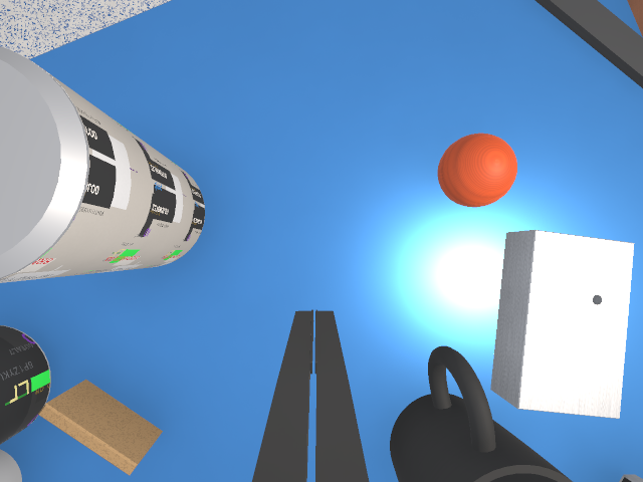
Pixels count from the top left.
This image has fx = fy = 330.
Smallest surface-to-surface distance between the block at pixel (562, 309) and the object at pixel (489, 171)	26mm
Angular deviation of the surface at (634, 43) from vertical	90°
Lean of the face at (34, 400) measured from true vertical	0°
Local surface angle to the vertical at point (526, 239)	0°
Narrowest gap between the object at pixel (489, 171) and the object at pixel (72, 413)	221mm
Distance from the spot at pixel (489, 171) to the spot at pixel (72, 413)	251mm
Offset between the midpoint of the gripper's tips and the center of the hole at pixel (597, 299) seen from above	167mm
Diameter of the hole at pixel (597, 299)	6mm
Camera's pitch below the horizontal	86°
